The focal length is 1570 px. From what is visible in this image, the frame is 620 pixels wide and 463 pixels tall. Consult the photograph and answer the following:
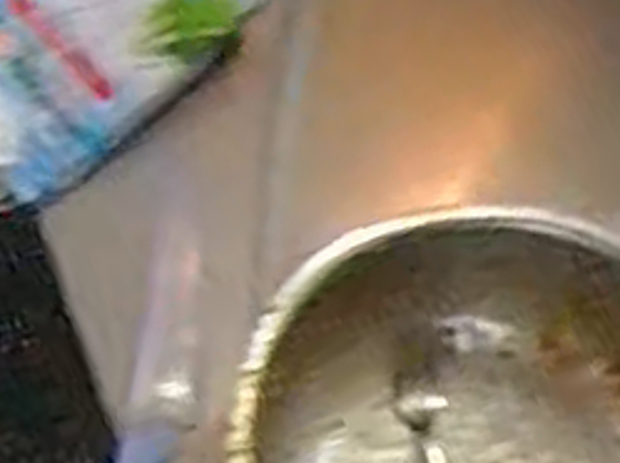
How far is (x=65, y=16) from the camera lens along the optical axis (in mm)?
901

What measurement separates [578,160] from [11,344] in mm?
464

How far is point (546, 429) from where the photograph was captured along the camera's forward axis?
0.874m

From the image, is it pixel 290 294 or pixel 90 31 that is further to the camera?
pixel 90 31

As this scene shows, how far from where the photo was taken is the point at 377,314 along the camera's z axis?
867 mm

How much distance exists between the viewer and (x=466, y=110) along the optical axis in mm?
1152

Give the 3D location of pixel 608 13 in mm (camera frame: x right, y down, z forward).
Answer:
(210, -153, 1105)

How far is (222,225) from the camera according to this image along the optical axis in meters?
0.885

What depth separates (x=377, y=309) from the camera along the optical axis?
866 millimetres

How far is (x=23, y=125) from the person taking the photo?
0.894 metres

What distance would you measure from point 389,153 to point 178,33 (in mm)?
298

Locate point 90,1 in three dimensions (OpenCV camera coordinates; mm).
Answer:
(-128, -134, 904)

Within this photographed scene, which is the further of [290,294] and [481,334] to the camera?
[481,334]

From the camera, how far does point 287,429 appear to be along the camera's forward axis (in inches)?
33.06

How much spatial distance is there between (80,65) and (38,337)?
159 mm

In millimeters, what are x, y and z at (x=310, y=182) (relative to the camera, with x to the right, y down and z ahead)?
(0, -37, 1181)

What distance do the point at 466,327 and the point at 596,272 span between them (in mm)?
79

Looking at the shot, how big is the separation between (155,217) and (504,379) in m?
0.215

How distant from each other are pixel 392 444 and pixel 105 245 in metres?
0.195

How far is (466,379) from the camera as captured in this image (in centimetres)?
87.2
